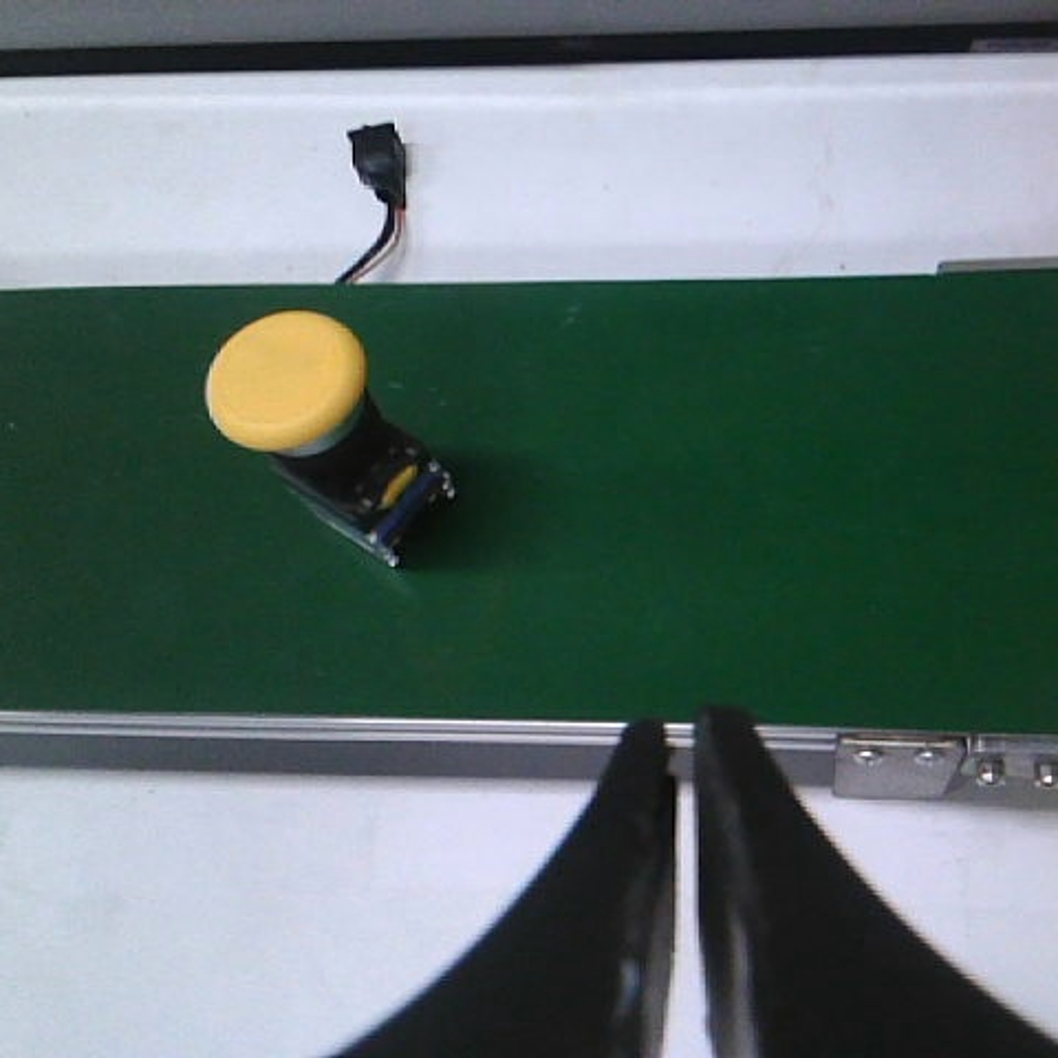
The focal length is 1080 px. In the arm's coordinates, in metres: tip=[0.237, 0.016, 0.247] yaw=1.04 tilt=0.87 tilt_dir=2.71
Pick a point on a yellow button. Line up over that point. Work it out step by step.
Yellow button: pixel (287, 375)
Where the gripper would land: (804, 992)
Error right in the image: about -0.103 m
Error up in the image: about 0.119 m
Image right, in the arm's axes = (cos(yaw), sin(yaw)) = (cos(1.04), sin(1.04)) = (0.506, 0.862)
Image up, in the arm's axes = (-sin(yaw), cos(yaw)) = (-0.862, 0.506)
Move = error right * image right + error up * image up = -0.103 * (0.506, 0.862) + 0.119 * (-0.862, 0.506) = (-0.155, -0.029) m
New position = tip + move = (0.237, 0.016) + (-0.155, -0.029) = (0.082, -0.013) m
Distance to move = sqrt((-0.155)^2 + (-0.029)^2) = 0.158 m
Already lined up (within 0.02 m)? 0.158 >= 0.02, so no
